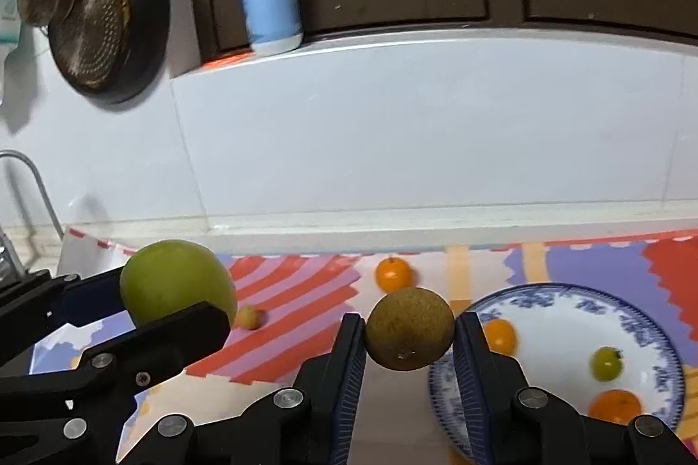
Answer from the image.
**What's the distance to the green apple at (170, 275) from the camera position (centimetres)? A rough figure will do. Don't use digits.**
twelve centimetres

**Which is nearer to us in this shot, the small brownish fruit at (408, 330) or the blue-and-white plate?**
the small brownish fruit

**Distance from the green apple at (170, 275) to the small brownish fruit at (408, 330) (centimetres)? A rough figure will do. Don't use digits.**
eight centimetres

**Would a 1 centimetre slot accommodate the small brownish fruit at (408, 330) widthwise?**
no

